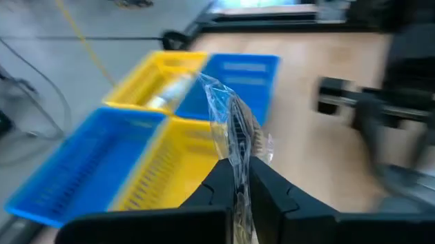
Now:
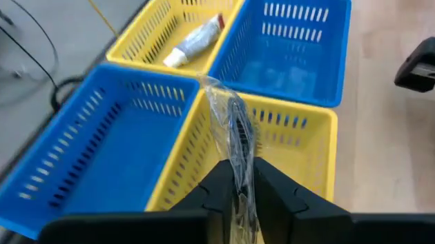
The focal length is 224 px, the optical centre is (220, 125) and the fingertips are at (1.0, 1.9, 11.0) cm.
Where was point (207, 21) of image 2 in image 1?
[184, 76]
